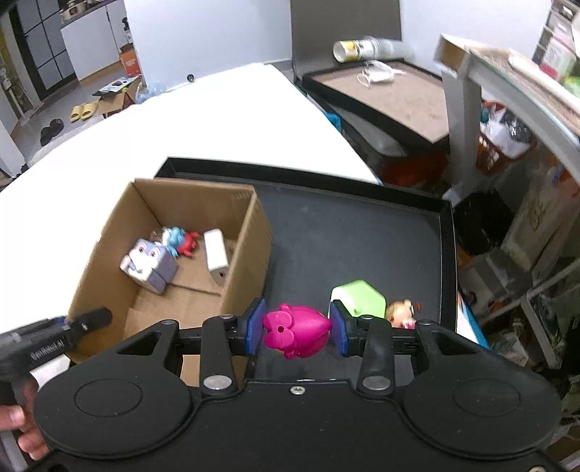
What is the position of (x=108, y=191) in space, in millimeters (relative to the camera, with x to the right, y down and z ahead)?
(-339, -88, 390)

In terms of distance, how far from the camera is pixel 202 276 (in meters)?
0.298

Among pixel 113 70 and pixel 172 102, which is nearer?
pixel 172 102

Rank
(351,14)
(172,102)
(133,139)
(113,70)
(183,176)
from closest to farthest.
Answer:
(183,176), (133,139), (172,102), (351,14), (113,70)

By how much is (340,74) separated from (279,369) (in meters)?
0.692

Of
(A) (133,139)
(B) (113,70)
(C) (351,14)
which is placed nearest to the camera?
(A) (133,139)

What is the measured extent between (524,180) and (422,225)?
49.9 centimetres

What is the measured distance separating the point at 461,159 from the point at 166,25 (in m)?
1.531

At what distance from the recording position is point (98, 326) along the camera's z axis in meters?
0.202

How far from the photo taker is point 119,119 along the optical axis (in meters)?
0.509

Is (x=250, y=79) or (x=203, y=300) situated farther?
(x=250, y=79)

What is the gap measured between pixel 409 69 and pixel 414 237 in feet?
2.257

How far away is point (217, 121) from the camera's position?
1.557ft

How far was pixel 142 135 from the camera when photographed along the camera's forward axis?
0.465 m

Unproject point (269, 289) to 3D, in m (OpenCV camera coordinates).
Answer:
(-0.032, 0.056, 0.305)

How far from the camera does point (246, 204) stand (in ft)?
0.850

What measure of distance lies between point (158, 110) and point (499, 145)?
0.763 m

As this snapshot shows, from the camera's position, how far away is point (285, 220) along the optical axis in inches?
13.70

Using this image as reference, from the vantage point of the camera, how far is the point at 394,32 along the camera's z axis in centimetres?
67.7

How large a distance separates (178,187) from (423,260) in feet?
0.990

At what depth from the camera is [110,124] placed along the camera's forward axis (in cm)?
50.1

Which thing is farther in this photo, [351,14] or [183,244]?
[351,14]

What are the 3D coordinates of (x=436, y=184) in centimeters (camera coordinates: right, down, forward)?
(42.0, -16.9, 73.0)
